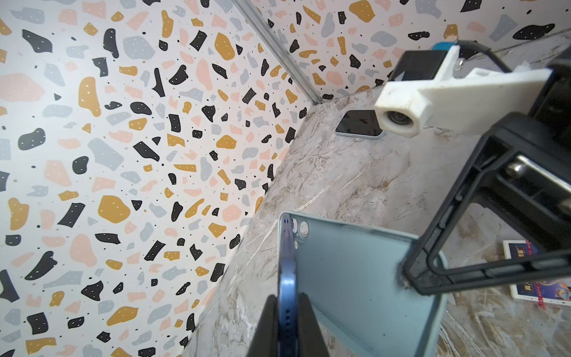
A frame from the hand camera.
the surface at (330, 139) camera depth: 60.4 cm.
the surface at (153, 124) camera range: 54.0 cm.
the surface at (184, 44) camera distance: 57.0 cm.
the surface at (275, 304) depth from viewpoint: 8.3 cm.
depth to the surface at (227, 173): 65.8 cm.
